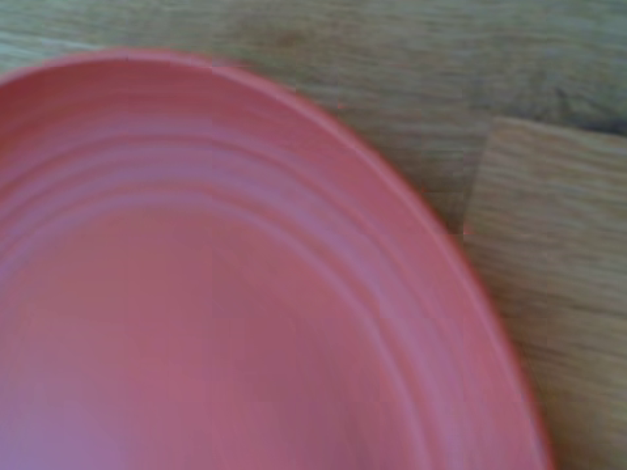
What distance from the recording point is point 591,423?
6.02 inches

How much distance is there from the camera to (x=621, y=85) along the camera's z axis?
0.523ft

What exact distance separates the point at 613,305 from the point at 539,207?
2.4 centimetres

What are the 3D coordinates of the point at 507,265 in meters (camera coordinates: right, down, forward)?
(0.039, 0.006, 0.161)

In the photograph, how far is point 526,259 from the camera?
0.160 metres

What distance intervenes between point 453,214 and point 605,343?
0.131 feet

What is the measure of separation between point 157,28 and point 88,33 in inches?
0.86

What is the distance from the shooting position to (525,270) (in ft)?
0.523

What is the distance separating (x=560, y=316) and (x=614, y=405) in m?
0.019

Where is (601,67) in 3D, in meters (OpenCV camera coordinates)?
(0.059, -0.034, 0.161)

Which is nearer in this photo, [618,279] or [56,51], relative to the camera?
[618,279]

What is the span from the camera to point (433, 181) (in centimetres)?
17.2

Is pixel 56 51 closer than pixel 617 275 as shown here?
No

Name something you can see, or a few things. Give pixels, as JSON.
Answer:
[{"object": "plate", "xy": [191, 344]}]

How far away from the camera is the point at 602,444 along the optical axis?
15.2 cm

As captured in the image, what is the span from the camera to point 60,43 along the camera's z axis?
21.4 cm

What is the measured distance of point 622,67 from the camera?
0.523 feet
